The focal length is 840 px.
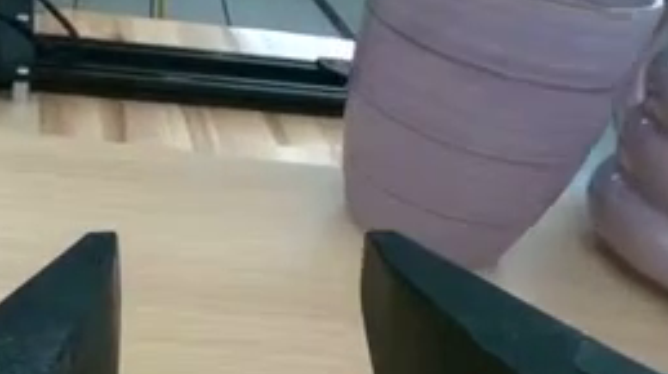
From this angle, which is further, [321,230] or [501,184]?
[321,230]

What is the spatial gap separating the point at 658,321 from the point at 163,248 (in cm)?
18.2

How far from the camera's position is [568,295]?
334mm

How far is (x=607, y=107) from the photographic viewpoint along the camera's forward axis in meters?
0.273

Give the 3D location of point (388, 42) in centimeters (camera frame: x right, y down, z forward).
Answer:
(1.6, -4.6, 27.2)

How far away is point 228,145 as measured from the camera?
0.654 meters

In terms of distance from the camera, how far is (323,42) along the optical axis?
870mm

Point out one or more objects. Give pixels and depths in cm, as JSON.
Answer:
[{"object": "lilac mug", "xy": [486, 91], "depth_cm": 25.9}]

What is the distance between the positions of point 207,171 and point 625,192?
0.153 meters

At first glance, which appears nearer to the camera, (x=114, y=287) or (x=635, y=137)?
(x=114, y=287)

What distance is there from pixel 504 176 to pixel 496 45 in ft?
0.156

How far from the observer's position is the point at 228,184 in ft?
1.077

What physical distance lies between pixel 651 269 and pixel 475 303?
0.843ft

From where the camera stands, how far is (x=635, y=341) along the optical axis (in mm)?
322

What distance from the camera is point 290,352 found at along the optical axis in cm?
25.8

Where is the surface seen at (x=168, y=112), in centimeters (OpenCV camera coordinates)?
(-13.6, -6.1, 67.3)

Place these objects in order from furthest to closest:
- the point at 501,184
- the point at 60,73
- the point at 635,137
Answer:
the point at 60,73 → the point at 635,137 → the point at 501,184

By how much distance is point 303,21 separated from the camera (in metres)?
3.081
